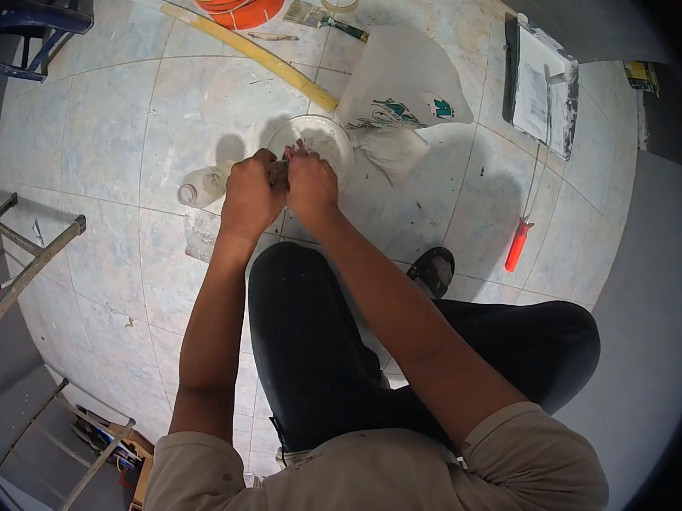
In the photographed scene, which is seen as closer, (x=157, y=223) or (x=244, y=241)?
(x=244, y=241)

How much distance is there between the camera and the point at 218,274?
302 mm

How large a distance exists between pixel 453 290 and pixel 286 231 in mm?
477

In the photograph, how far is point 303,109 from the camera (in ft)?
1.58

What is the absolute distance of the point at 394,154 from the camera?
503mm

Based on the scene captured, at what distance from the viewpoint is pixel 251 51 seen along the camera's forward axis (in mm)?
394

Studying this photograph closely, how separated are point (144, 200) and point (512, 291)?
1.11 metres

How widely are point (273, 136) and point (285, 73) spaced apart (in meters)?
0.14

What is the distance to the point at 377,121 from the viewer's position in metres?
0.44

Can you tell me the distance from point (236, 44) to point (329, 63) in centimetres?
20.5

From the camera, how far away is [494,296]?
0.71 meters

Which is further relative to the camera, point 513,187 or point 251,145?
point 513,187

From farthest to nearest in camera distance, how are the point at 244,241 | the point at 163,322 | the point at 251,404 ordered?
1. the point at 251,404
2. the point at 163,322
3. the point at 244,241

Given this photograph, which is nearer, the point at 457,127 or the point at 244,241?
the point at 244,241

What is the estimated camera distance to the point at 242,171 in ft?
1.02

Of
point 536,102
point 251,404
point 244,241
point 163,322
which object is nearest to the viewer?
point 244,241

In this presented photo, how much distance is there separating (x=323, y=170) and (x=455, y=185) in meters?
0.36

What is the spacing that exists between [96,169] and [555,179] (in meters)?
1.35

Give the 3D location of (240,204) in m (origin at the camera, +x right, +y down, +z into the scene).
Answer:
(-0.126, -0.065, 0.308)

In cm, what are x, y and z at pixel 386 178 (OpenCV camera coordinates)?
(10.3, -16.8, 55.5)

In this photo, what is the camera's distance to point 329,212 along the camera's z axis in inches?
15.00

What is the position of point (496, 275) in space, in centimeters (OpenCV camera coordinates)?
(47.2, 6.2, 69.0)

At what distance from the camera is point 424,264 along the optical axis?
2.010 feet
